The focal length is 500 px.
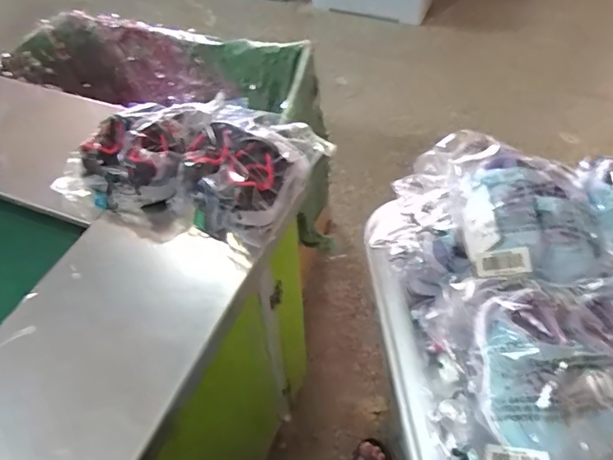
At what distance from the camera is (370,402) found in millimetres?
1239

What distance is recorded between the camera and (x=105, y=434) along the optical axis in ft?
1.629

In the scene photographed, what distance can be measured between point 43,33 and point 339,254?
0.997m

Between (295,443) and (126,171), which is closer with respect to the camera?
(126,171)

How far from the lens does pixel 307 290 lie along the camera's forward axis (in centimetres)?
146.2

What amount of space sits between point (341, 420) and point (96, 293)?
79.8 centimetres

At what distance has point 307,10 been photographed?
2466mm

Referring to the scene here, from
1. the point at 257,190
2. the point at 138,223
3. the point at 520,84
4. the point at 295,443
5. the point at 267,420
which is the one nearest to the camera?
the point at 257,190

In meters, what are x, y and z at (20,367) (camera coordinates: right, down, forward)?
(-0.317, 0.152, 0.549)

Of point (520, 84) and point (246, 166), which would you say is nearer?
point (246, 166)

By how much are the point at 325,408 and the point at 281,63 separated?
85.3 cm

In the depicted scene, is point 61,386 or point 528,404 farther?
point 61,386

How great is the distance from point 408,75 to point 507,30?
465 millimetres

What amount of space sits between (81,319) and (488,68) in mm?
1999

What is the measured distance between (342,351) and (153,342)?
0.863m

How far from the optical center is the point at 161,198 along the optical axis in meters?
0.697

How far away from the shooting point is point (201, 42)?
119.2cm

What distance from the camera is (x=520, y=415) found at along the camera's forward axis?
0.419 meters

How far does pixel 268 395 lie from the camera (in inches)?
41.67

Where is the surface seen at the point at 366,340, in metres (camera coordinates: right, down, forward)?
(0.163, 0.300, 1.355)

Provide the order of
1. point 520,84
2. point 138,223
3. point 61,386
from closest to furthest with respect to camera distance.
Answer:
1. point 61,386
2. point 138,223
3. point 520,84

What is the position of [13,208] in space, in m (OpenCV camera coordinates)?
(-0.440, -0.032, 0.746)

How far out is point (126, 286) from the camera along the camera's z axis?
624 mm
